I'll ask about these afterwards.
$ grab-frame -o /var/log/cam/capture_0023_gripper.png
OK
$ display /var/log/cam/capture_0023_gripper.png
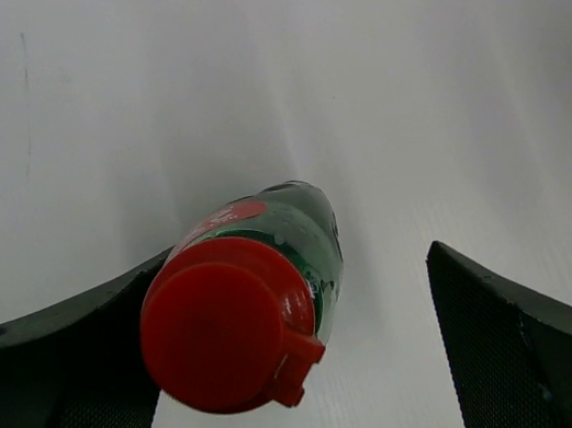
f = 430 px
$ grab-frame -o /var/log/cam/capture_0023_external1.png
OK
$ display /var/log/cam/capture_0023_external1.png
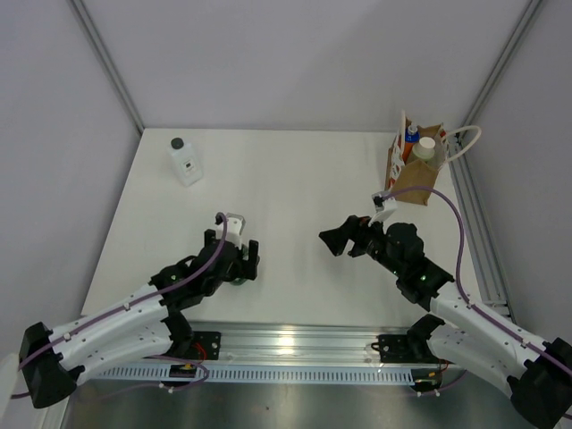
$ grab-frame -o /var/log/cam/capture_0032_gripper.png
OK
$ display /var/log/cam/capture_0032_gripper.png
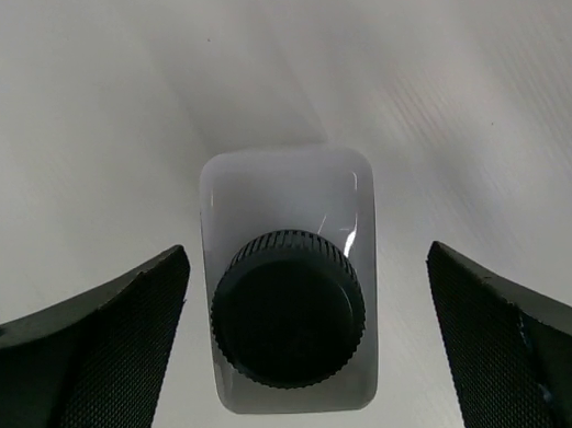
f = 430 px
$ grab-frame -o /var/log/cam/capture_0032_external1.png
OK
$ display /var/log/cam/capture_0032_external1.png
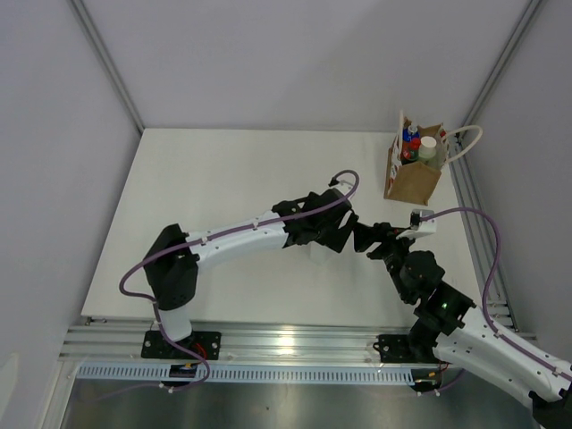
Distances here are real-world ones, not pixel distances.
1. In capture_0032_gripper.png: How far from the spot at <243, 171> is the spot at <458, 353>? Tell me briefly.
Approximately 7.4 centimeters.
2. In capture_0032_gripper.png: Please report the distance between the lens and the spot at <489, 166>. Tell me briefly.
It's 25.5 centimeters away.
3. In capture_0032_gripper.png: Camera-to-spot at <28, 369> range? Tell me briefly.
Maybe 6.8 centimeters.
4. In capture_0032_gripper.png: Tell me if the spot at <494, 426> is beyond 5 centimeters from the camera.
yes
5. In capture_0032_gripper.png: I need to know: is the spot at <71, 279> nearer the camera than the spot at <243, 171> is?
no
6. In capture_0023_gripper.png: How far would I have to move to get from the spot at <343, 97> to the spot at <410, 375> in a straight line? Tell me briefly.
Looks like 17.2 centimeters.
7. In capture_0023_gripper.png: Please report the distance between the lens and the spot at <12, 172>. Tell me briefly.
Maybe 25.4 centimeters.
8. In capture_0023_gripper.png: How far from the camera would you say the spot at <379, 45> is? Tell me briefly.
Around 26.6 centimeters.
